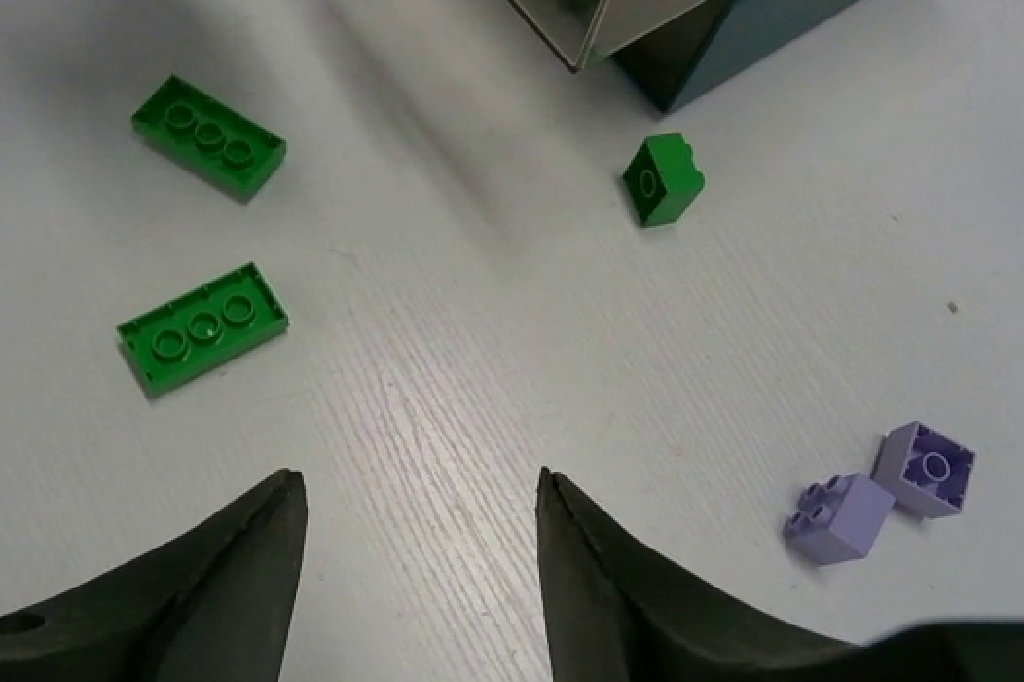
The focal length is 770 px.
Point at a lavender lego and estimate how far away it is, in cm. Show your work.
Position in the image: (925, 466)
Opposite edges: (907, 507), (943, 435)
Size in pixels = sqrt((943 - 907)**2 + (507 - 435)**2) = 80 px
Actual size ~ 3.6 cm
Depth = focal length * actual size / size in pixels = 770 * 3.6 / 80 = 34.6 cm
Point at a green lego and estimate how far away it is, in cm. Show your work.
Position in the image: (232, 314)
Opposite edges: (132, 364), (272, 294)
Size in pixels = sqrt((272 - 132)**2 + (364 - 294)**2) = 157 px
Actual size ~ 6.5 cm
Depth = focal length * actual size / size in pixels = 770 * 6.5 / 157 = 31.9 cm
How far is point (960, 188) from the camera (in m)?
0.421
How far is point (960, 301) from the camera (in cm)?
39.7
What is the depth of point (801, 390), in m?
0.366
